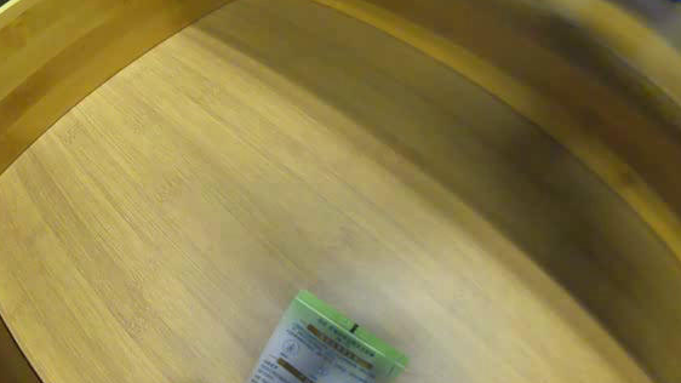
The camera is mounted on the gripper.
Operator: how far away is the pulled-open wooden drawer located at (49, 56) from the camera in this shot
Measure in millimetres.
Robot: That's 165 millimetres.
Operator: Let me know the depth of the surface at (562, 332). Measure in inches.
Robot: Estimated at 6.0 inches.
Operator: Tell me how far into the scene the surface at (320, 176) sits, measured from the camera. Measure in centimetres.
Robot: That's 18.5 centimetres.
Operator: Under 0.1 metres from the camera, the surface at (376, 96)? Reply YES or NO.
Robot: NO
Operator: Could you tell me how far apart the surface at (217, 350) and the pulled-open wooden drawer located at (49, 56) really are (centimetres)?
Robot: roughly 20.0 centimetres
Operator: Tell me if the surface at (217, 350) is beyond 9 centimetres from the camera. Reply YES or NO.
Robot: YES
